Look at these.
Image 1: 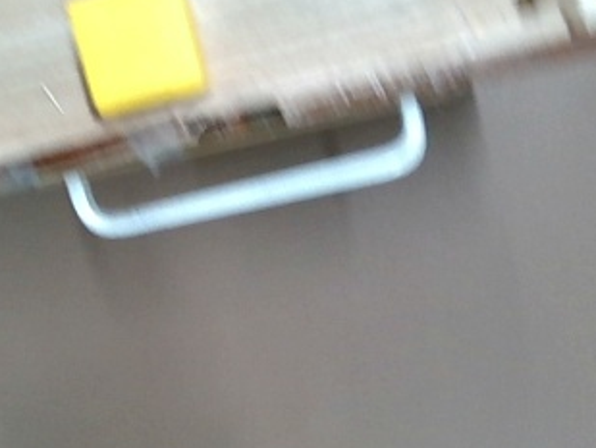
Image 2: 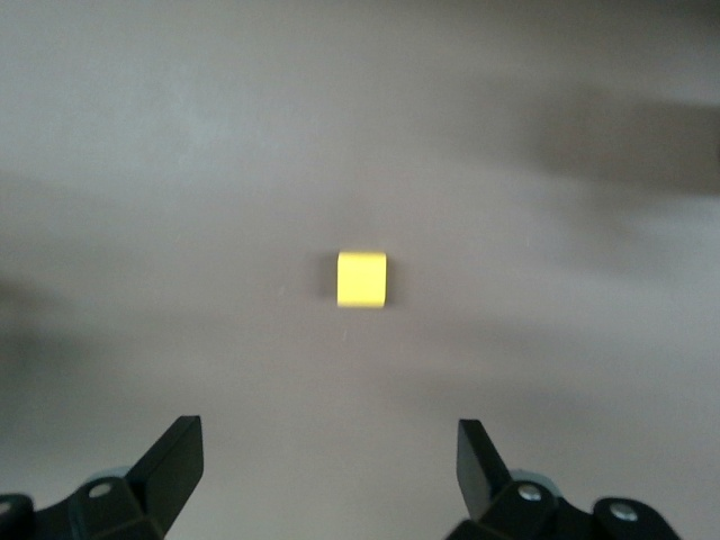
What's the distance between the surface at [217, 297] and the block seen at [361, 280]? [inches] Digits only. 7.0
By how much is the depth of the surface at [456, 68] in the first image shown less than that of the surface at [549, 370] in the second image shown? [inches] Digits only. 7.9
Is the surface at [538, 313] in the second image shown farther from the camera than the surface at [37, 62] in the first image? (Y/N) Y
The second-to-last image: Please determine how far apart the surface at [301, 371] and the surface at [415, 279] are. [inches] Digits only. 3.8
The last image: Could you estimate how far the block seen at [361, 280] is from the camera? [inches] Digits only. 17.5
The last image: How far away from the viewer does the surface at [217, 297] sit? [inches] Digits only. 19.8
